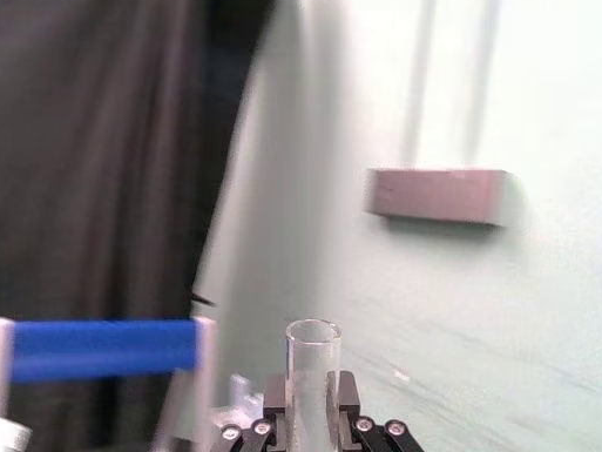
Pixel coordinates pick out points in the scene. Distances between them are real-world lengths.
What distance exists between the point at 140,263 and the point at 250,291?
0.496 meters

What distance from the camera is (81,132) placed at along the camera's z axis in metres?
1.123

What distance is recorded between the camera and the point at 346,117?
3.914ft

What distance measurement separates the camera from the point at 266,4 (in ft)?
4.284

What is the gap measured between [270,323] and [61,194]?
0.681m

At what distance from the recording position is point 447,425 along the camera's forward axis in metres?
0.820

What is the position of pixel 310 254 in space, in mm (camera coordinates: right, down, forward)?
(24, 76, 1261)

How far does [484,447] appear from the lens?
75.5 cm

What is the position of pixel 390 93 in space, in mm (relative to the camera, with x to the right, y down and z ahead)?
(201, -301, 1055)

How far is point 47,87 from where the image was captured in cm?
108.5

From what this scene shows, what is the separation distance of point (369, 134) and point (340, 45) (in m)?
0.312

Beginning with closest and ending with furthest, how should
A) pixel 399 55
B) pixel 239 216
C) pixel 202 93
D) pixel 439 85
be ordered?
pixel 439 85 → pixel 399 55 → pixel 202 93 → pixel 239 216

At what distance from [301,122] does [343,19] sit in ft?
1.004

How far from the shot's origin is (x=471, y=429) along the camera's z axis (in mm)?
780

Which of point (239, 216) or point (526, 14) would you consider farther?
point (239, 216)

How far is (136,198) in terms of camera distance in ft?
3.744

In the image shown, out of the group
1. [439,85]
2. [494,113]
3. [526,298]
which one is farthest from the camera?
[439,85]

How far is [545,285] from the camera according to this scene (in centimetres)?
70.5

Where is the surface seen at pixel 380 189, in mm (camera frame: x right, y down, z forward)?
(170, -78, 997)

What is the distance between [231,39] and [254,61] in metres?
0.095

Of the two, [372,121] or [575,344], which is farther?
[372,121]

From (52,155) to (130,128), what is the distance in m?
0.198

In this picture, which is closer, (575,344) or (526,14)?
(575,344)
